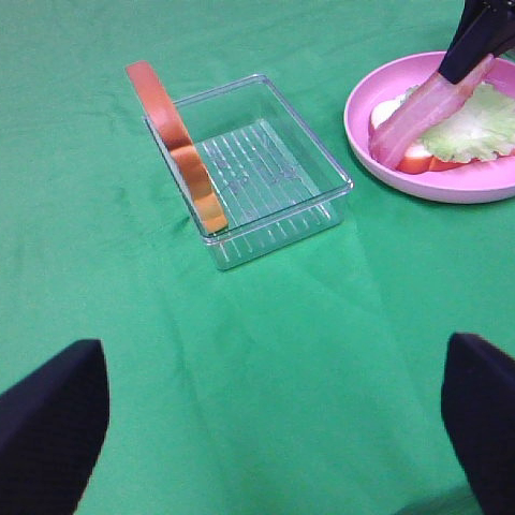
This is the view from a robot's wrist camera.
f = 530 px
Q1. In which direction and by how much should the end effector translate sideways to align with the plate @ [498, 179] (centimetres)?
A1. 20.9 cm to the right.

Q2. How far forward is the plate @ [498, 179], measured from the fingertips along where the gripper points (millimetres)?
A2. Approx. 366 mm.

